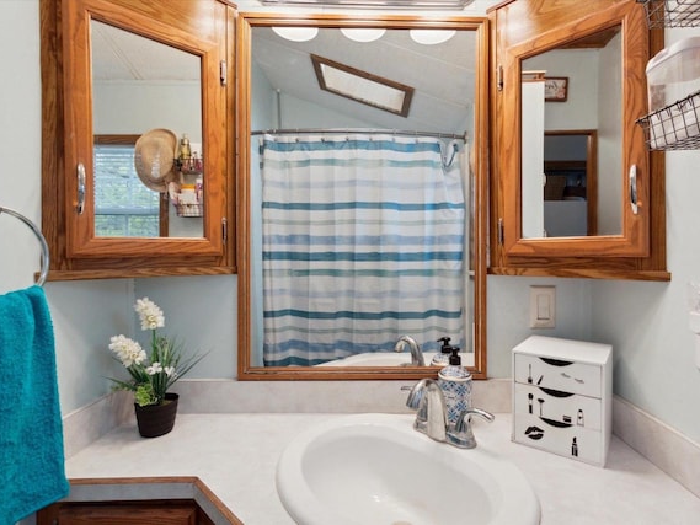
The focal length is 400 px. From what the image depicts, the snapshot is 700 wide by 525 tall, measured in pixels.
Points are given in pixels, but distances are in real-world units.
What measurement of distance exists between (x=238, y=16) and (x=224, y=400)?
1.19 m

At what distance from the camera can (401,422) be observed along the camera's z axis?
3.65 feet

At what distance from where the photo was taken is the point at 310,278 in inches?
50.3

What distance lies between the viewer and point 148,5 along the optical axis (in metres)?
1.04

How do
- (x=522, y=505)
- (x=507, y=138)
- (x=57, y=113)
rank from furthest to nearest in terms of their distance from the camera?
(x=507, y=138), (x=57, y=113), (x=522, y=505)

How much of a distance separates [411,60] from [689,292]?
3.13 feet

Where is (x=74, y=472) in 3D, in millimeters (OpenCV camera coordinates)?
(-643, 490, 931)

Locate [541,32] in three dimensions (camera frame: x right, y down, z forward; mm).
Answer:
(517, -620, 1080)

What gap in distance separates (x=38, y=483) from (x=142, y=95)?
0.91 metres

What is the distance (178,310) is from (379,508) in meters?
0.82

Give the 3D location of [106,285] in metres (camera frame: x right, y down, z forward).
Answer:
(-0.71, 0.07, 1.17)

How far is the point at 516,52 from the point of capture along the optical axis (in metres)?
1.13

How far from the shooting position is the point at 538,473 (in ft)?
2.96

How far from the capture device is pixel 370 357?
1275mm

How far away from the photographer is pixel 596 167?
3.32ft

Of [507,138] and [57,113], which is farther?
[507,138]

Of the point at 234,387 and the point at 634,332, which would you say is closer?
the point at 634,332

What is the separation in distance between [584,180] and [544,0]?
50cm

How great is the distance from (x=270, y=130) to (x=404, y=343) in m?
0.79

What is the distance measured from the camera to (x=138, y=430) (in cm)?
113

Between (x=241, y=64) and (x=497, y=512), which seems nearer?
(x=497, y=512)

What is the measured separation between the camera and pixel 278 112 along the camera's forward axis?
125 centimetres

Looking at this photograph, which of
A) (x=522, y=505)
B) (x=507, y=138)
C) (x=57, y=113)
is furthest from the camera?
(x=507, y=138)
